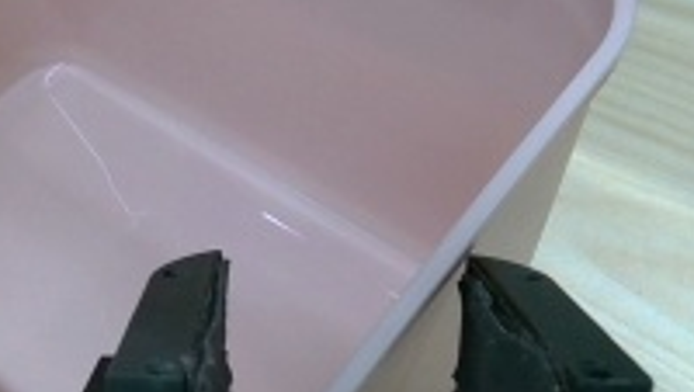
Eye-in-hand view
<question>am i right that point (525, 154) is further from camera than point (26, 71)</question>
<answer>No</answer>
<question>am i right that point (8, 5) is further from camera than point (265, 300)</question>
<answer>Yes</answer>
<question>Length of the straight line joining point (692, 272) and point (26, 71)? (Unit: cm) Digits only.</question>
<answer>24.3</answer>
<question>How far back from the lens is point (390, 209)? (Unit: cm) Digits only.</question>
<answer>23.0</answer>
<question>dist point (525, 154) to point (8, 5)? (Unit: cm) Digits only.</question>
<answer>23.6</answer>
